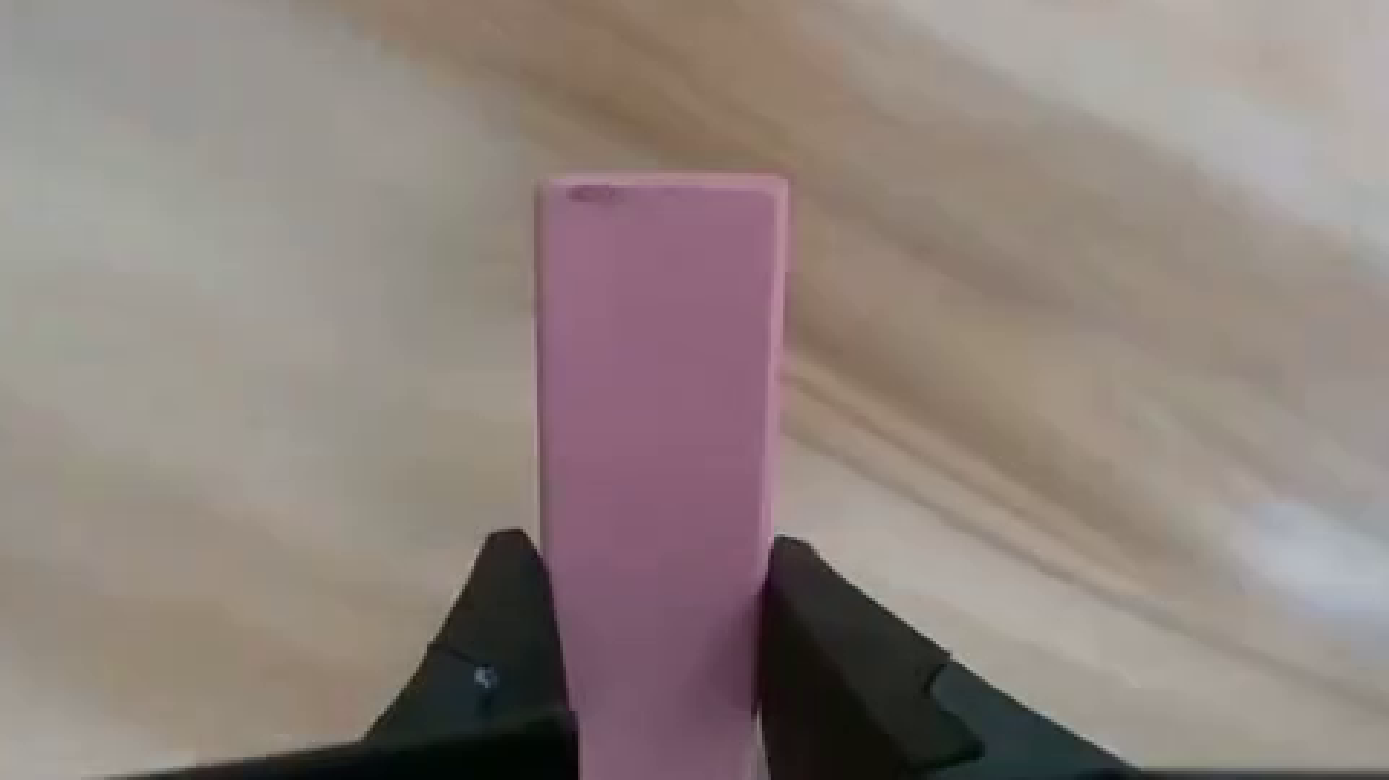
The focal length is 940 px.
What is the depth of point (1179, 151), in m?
0.135
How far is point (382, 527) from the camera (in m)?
0.154
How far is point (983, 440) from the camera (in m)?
0.148
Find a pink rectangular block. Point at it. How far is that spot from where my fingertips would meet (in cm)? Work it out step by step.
Where the fingertips would meet: pixel (718, 579), depth ≈ 10.9 cm
Pink rectangular block: pixel (659, 252), depth ≈ 8.7 cm
Ahead = object depth - fingertip depth = 8.7 - 10.9 = -2.2 cm
Right of the fingertips ≈ -0.8 cm
Down from the fingertips ≈ -3.4 cm
Straight-line distance = √(ahead² + right² + down²) = √((-2.2)² + (-0.8)² + (-3.4)²) = 4.1 cm
